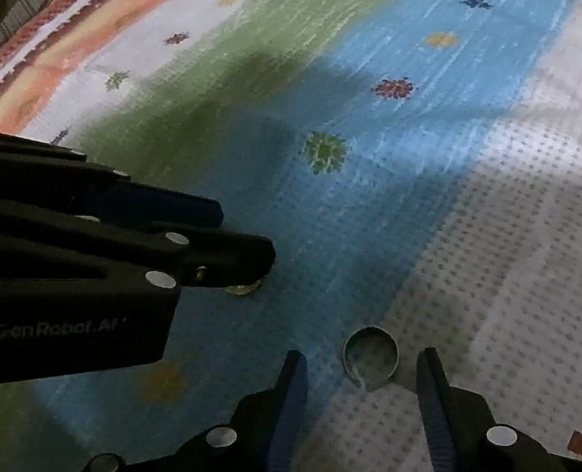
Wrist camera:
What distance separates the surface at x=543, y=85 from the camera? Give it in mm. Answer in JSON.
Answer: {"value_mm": 163}
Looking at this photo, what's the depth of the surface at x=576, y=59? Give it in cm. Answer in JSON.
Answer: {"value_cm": 17.1}
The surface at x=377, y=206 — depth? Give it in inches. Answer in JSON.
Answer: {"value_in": 5.9}
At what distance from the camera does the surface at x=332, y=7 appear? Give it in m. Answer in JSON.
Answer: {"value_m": 0.246}
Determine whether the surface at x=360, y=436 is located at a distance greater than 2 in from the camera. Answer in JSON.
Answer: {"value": true}
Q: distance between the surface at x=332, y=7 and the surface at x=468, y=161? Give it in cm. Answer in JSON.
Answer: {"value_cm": 17.0}
